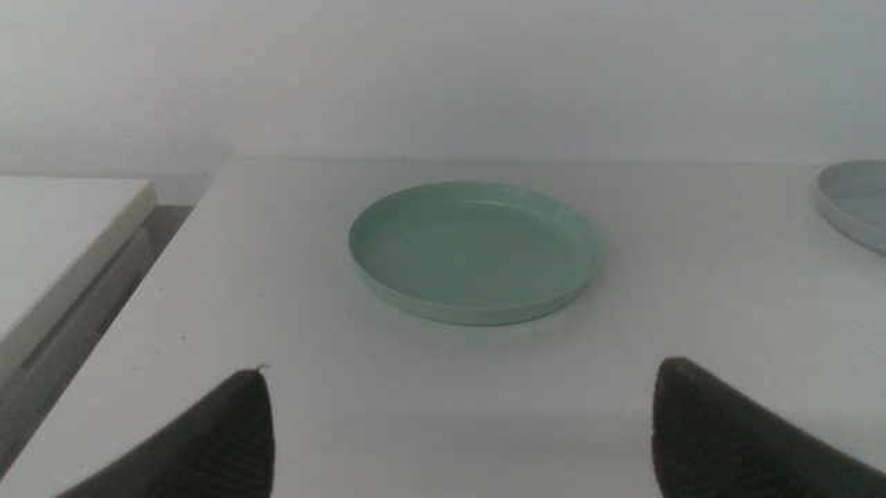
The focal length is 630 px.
The mint green bowl at <478, 253>, left of the hand or right of it?
=> right
What's the remaining forward stroke to the mint green bowl at <478, 253>? Don't use digits.
=> three hundred forty-five millimetres
